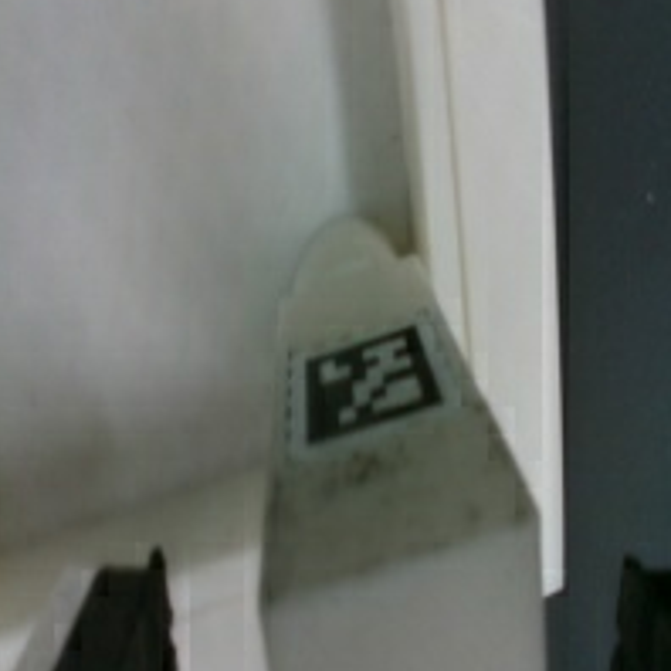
Find the real distance, not the image one, between pixel 174,215 and pixel 316,52.
A: 2cm B: 1cm C: 9cm D: 4cm
Answer: D
I want to know how far pixel 49,550 is from pixel 408,225.
A: 11cm B: 5cm C: 53cm D: 24cm
Answer: A
How far does the camera sit from pixel 123,218?
A: 28cm B: 14cm
Answer: B
Tell me if pixel 581,530 is farther away than pixel 174,215.
A: No B: Yes
Answer: B
In this picture, how far from the camera is pixel 408,225?
A: 8cm B: 3cm C: 5cm D: 14cm
Answer: D
How much distance separates the camera from pixel 49,550?
A: 8cm B: 15cm C: 28cm
Answer: B
In this picture, how far from the camera is pixel 316,52?
A: 13cm B: 23cm
Answer: A
Does pixel 174,347 sit beyond the 9cm mark from the camera?
A: No B: Yes
Answer: B
